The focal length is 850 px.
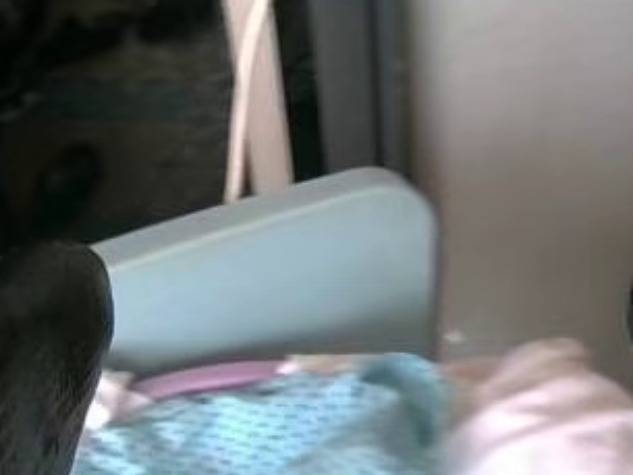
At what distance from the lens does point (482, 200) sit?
0.87m

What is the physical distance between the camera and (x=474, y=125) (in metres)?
0.82

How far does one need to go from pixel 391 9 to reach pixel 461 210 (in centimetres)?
24.3

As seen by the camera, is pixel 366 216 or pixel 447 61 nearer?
pixel 366 216

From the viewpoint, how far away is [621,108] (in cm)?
78.0

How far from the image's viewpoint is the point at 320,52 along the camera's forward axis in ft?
2.40

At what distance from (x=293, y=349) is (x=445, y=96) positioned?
0.43 metres

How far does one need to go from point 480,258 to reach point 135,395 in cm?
57.2

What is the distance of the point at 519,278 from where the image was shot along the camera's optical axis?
2.984ft

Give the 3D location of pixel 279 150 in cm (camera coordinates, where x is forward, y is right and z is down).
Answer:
(89.6, -3.8, -9.2)

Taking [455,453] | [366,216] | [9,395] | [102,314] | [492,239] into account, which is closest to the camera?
[9,395]

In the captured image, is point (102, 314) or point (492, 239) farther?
point (492, 239)

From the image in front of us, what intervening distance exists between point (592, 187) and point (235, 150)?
0.50 metres

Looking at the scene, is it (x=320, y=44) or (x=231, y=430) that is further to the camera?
(x=320, y=44)

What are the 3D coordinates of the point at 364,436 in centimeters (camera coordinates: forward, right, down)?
(33.6, 1.9, 7.9)

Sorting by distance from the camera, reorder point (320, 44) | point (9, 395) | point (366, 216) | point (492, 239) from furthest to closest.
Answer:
point (492, 239) > point (320, 44) > point (366, 216) > point (9, 395)

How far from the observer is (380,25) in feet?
2.39

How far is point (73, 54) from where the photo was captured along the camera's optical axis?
960 mm

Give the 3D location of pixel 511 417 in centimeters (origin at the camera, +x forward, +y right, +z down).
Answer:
(33.9, 7.9, 7.2)

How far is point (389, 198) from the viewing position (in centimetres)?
44.1

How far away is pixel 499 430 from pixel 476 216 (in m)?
0.56

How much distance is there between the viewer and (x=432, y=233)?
459 mm

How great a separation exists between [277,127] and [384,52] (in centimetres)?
17.2
